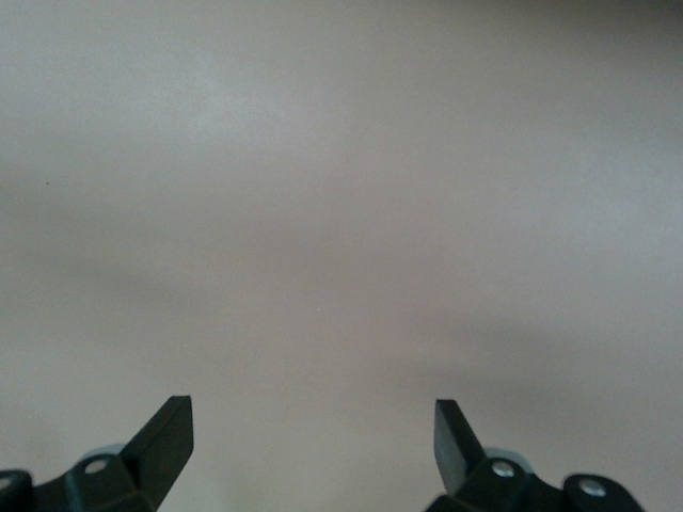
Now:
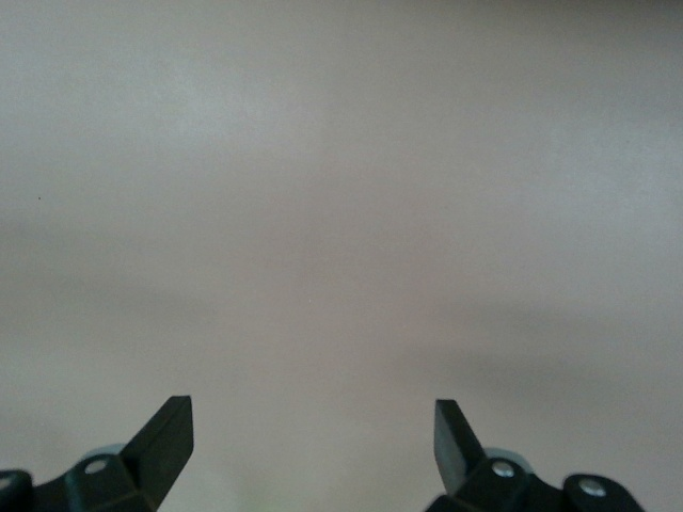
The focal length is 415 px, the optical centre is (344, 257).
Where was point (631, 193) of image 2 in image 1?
[657, 224]
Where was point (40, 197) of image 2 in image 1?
[48, 182]
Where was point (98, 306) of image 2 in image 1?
[99, 298]
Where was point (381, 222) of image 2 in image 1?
[399, 234]
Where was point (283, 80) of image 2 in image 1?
[310, 81]
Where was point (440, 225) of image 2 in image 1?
[459, 242]
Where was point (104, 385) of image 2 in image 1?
[98, 380]
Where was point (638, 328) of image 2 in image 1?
[654, 362]
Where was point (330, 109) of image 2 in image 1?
[355, 114]
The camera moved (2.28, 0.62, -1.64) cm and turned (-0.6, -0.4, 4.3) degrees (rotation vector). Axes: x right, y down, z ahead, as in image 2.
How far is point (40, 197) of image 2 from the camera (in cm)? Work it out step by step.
Same point in image 1: (48, 182)
Lens distortion: small
Without the rotation = (48, 182) rotated by (0.6, 0.4, -4.3) degrees = (47, 200)
Disparity in x = 47 − 40 = 7 px, too small to triangulate
Depth ≈ 57.2 cm
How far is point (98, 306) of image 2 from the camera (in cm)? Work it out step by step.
Same point in image 1: (99, 298)
Lens distortion: small
Without the rotation = (99, 298) rotated by (0.6, 0.4, -4.3) degrees = (107, 312)
Disparity in x = 107 − 98 = 9 px, too small to triangulate
Depth ≈ 59.5 cm
